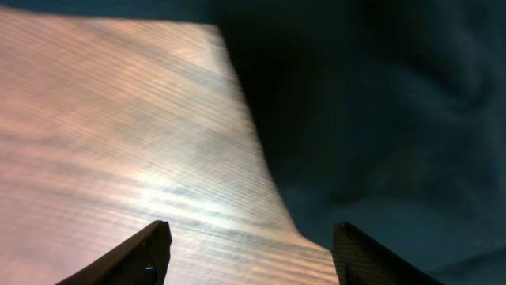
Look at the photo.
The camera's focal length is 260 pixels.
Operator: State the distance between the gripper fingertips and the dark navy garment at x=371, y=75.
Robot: 144 mm
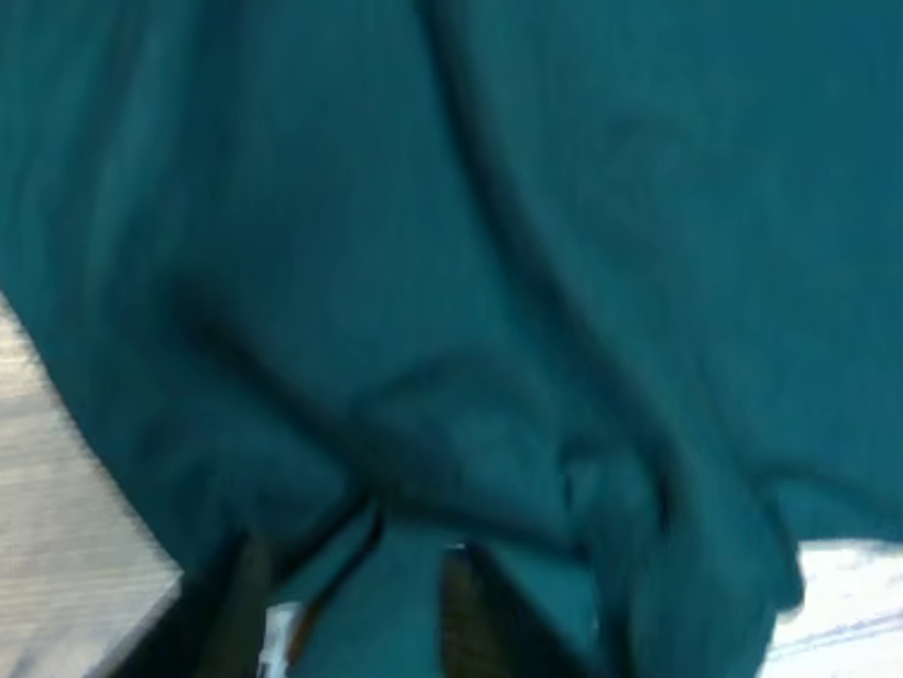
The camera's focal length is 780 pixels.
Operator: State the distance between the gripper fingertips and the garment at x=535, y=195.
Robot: 170 mm
